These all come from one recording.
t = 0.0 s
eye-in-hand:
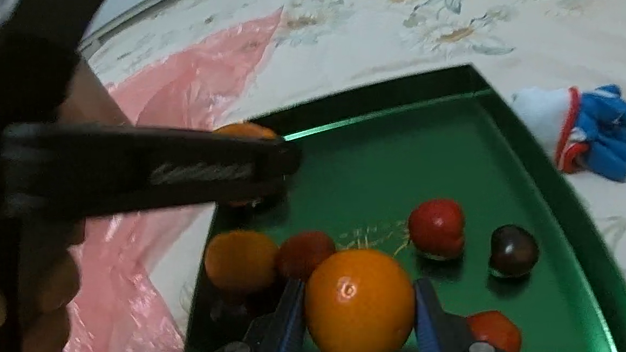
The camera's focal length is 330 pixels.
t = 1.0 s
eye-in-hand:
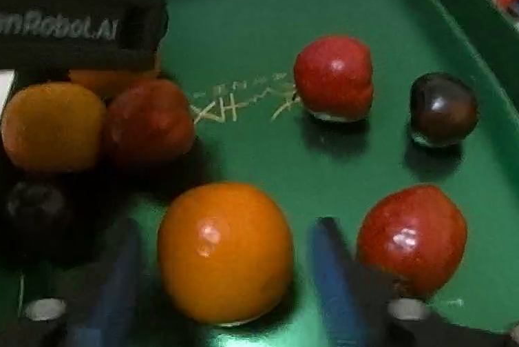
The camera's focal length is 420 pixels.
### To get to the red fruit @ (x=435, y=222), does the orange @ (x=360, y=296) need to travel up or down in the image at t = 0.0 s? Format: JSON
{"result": "up"}

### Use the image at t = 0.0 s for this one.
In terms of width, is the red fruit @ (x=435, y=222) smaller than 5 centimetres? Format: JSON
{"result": true}

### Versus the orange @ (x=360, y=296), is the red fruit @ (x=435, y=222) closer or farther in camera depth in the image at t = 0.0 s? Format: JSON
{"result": "farther"}

